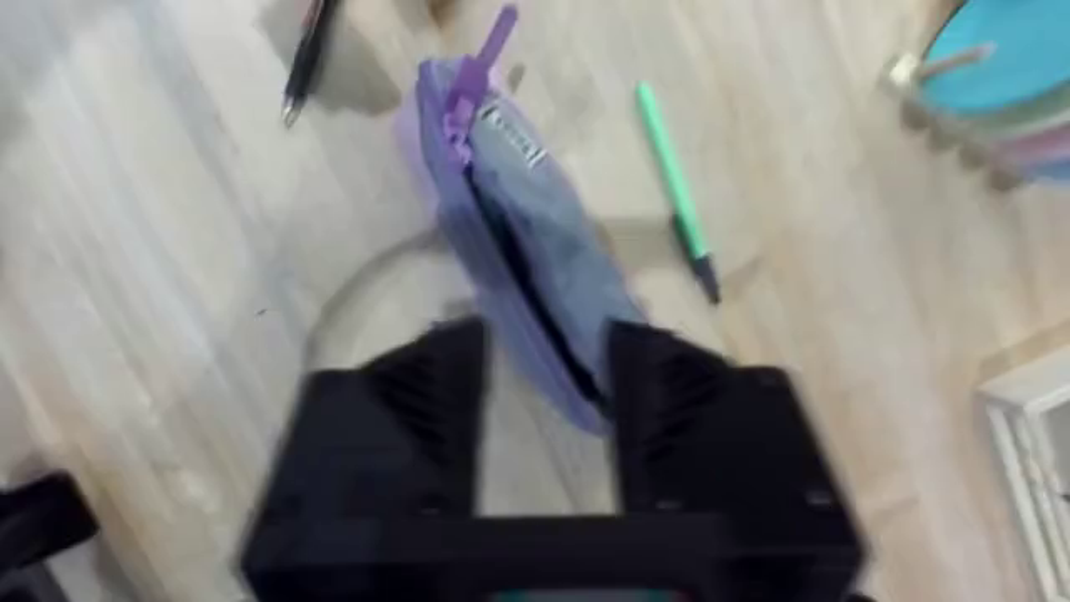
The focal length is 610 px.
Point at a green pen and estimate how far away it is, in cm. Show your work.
Location: (686, 214)
Edges: (643, 82), (711, 302)
Size in pixels = sqrt((711 - 643)**2 + (302 - 82)**2) = 230 px
Physical size ~ 14.5 cm
Depth = focal length * physical size / size in pixels = 610 * 14.5 / 230 = 38.5 cm
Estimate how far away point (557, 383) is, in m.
0.311
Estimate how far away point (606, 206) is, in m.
0.387
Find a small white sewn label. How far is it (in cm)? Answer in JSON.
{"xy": [492, 117], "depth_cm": 31.0}
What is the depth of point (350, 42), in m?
0.360
